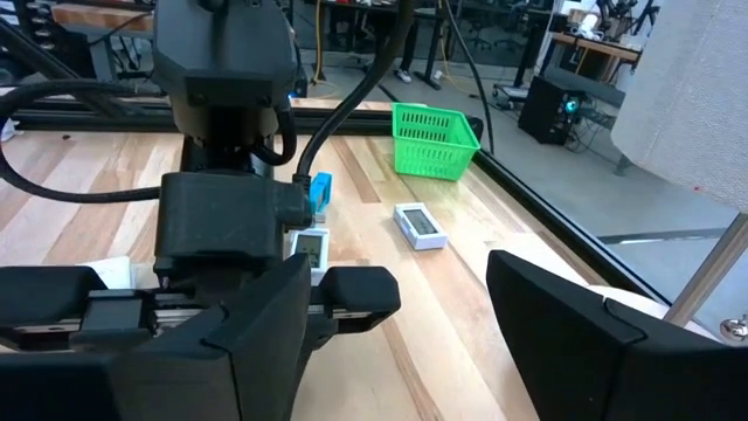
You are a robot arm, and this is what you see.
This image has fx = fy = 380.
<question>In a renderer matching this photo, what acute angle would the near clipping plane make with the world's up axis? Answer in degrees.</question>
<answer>32 deg</answer>
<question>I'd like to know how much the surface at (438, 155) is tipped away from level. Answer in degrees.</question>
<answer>88 deg</answer>
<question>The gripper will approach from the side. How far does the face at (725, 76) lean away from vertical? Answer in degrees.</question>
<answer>3 deg</answer>
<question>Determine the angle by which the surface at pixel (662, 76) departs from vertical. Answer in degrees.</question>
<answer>2 deg</answer>
